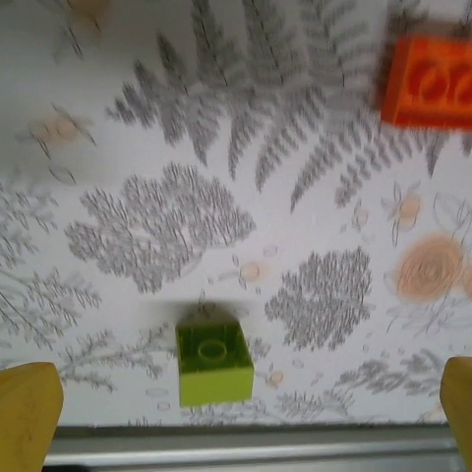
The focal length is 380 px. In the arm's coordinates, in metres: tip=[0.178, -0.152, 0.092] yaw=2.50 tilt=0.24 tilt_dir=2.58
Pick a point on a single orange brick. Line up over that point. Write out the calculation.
Single orange brick: pixel (464, 84)
Going straight down, the gripper lands at: (203, 239)
Error right in the image ≈ 0.105 m
Error up in the image ≈ 0.061 m
Image right, in the arm's axes = (cos(yaw), sin(yaw)) = (cos(2.50), sin(2.50)) = (-0.801, 0.598)
Image up, in the arm's axes = (-sin(yaw), cos(yaw)) = (-0.598, -0.801)
Move = error right · image right + error up · image up = 0.105 · (-0.801, 0.598) + 0.061 · (-0.598, -0.801) = (-0.121, 0.014) m
Goal = tip + move = (0.178, -0.152) + (-0.121, 0.014) = (0.057, -0.138) m
Distance to move = √((-0.121)² + 0.014²) = 0.122 m
Lined up before the move (within 0.02 m)? 0.122 ≥ 0.02, so no
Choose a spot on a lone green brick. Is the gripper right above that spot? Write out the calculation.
Lone green brick: pixel (212, 366)
Going straight down, the gripper lands at: (203, 239)
Error right in the image ≈ -0.002 m
Error up in the image ≈ -0.047 m
Image right, in the arm's axes = (cos(yaw), sin(yaw)) = (cos(2.50), sin(2.50)) = (-0.801, 0.598)
Image up, in the arm's axes = (-sin(yaw), cos(yaw)) = (-0.598, -0.801)
Move = error right · image right + error up · image up = -0.002 · (-0.801, 0.598) + (-0.047) · (-0.598, -0.801) = (0.030, 0.036) m
Goal = tip + move = (0.178, -0.152) + (0.030, 0.036) = (0.208, -0.116) m
Distance to move = √(0.030² + 0.036²) = 0.047 m
Lined up (within 0.02 m)? 0.047 ≥ 0.02, so no
